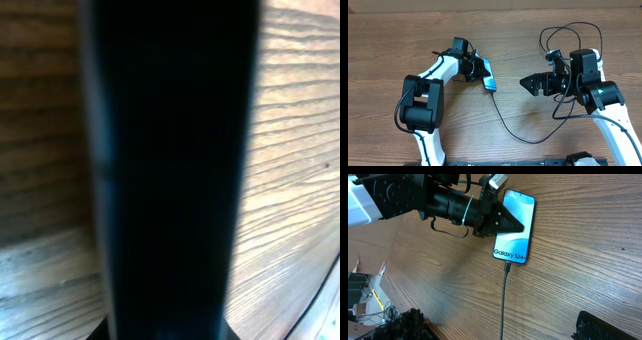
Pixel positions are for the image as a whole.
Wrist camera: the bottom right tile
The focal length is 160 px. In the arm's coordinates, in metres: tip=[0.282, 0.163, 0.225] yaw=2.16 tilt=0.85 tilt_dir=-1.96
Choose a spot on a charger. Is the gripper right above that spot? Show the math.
Charger: at (507, 267)
Spot straight below the gripper: (571, 305)
Gap right in the picture: about -0.121 m
Gap up in the picture: about 0.081 m
Picture right, in the arm's axes = (cos(yaw), sin(yaw)) = (cos(2.16), sin(2.16)) = (-0.556, 0.831)
Picture up, in the arm's axes = (-sin(yaw), cos(yaw)) = (-0.831, -0.556)
Move = gap right * picture right + gap up * picture up = -0.121 * (-0.556, 0.831) + 0.081 * (-0.831, -0.556) = (0.000, -0.146) m
New position = tip + move = (0.282, 0.163) + (0.000, -0.146) = (0.282, 0.017) m
Distance to move = sqrt(0.000^2 + (-0.146)^2) = 0.146 m
Lined up (within 0.02 m)? 0.146 >= 0.02, so no
